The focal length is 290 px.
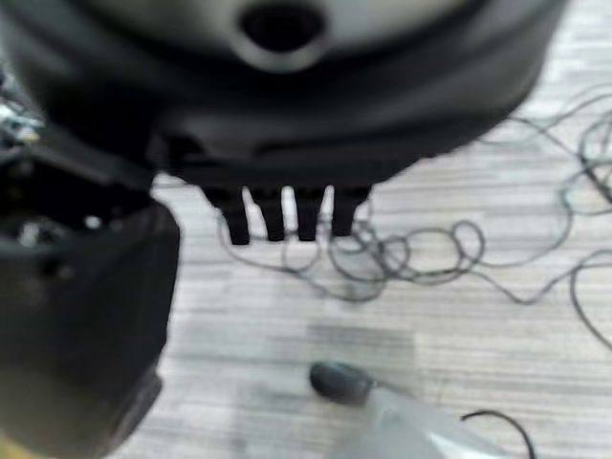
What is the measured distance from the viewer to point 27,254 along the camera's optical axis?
6.4cm

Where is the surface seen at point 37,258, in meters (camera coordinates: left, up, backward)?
(0.059, -0.005, -0.064)

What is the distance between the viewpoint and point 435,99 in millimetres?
47

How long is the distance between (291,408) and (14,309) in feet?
1.813

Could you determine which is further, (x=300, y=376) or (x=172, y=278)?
(x=300, y=376)

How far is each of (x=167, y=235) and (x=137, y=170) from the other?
3.0 centimetres

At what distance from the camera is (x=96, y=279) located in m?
0.073

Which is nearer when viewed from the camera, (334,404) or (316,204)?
(316,204)

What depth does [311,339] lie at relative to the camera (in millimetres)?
564

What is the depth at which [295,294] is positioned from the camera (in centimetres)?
60.2

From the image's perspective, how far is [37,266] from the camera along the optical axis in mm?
64

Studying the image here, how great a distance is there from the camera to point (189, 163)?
6.0 cm

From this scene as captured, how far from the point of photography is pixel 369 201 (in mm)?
639

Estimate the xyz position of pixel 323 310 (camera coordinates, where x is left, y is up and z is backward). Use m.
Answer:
(-0.043, -0.145, -0.578)

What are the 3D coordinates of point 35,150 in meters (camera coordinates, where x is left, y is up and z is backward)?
(0.056, 0.018, -0.060)

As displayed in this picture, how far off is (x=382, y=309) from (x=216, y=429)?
38.7cm

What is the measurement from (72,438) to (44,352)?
0.133ft

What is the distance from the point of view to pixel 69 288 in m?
0.068

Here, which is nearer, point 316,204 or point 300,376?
point 316,204

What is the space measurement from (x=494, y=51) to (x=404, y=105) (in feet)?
0.047

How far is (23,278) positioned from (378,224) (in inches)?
23.51

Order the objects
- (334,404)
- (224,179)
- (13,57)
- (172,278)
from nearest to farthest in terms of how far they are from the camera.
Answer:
1. (13,57)
2. (224,179)
3. (172,278)
4. (334,404)

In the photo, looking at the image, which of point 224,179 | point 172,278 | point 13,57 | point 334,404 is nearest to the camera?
point 13,57
